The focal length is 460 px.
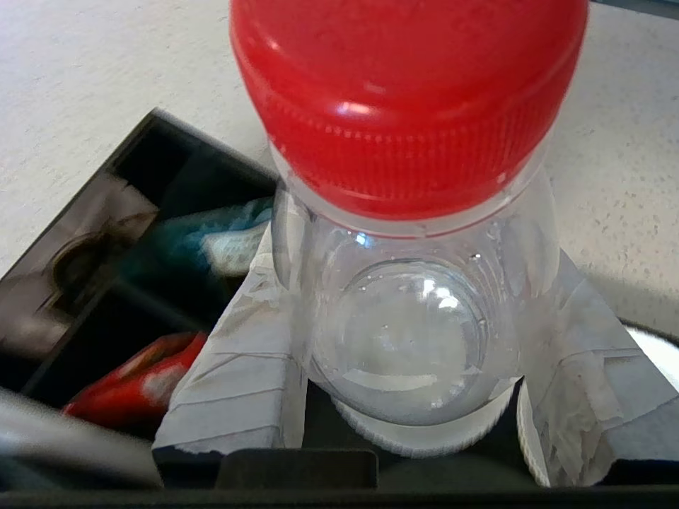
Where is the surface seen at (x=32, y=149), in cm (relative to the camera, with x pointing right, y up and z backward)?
(-24.5, 8.4, -37.7)

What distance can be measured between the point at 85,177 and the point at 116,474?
0.238 meters

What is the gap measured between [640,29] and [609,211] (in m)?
0.180

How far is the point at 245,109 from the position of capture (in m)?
0.366

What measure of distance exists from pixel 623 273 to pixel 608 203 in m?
0.050

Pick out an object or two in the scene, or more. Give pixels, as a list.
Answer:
- clear red-capped water bottle [405, 317]

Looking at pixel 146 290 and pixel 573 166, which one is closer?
pixel 146 290

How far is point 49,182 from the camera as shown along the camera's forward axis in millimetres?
360

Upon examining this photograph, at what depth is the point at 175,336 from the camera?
0.211m

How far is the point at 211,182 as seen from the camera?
232mm

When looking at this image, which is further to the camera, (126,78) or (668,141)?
(126,78)

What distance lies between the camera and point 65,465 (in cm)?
19.5

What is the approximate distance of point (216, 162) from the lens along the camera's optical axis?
0.765ft

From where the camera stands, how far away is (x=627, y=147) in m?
0.302

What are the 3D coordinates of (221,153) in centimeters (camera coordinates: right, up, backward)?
(-6.0, 5.1, -23.5)

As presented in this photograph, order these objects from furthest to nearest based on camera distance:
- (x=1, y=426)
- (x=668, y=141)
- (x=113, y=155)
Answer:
1. (x=668, y=141)
2. (x=113, y=155)
3. (x=1, y=426)

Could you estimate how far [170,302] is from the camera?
221mm

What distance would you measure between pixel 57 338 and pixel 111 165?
86mm
